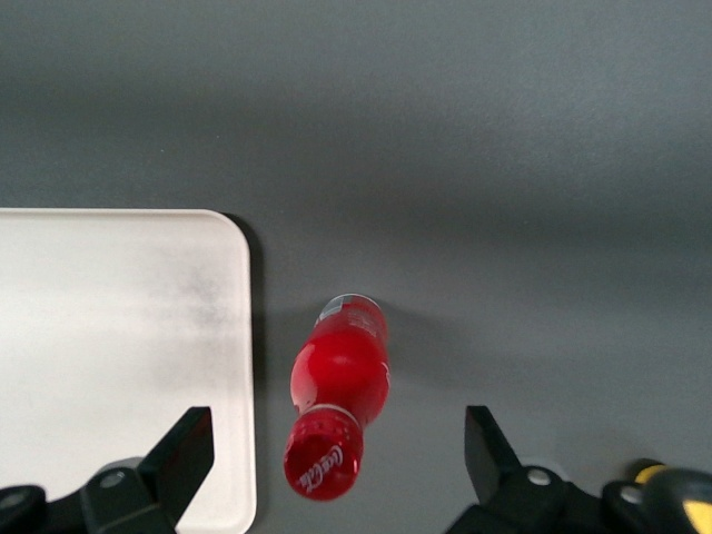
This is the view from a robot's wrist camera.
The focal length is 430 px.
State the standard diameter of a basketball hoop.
18 inches (about 46 cm)
Find the distance between the point at (x=639, y=209) and the camera.
0.313 m
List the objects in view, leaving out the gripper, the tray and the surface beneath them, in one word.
Bottle
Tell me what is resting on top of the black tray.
The tray is white rather than black, and nothing is resting on it.
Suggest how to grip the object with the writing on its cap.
Gently, around its middle
